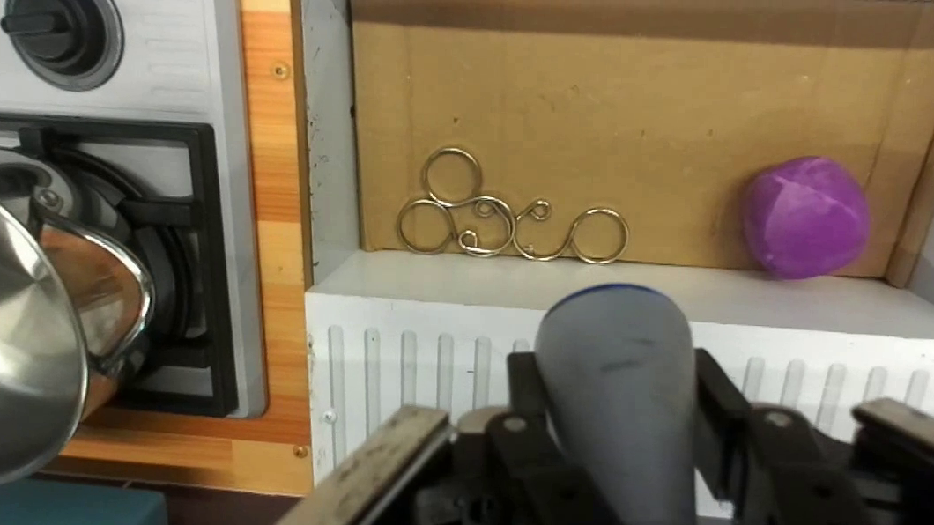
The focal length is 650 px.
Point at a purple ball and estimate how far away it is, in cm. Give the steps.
Location: (805, 199)
Edges: (795, 160), (817, 275)
Apparent size = sqrt((817 - 795)**2 + (275 - 160)**2) = 117 px
Actual size ~ 6.2 cm
Depth = focal length * actual size / apparent size = 650 * 6.2 / 117 = 34.4 cm
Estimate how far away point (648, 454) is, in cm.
13.1
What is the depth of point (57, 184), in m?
0.262
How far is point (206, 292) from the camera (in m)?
0.295
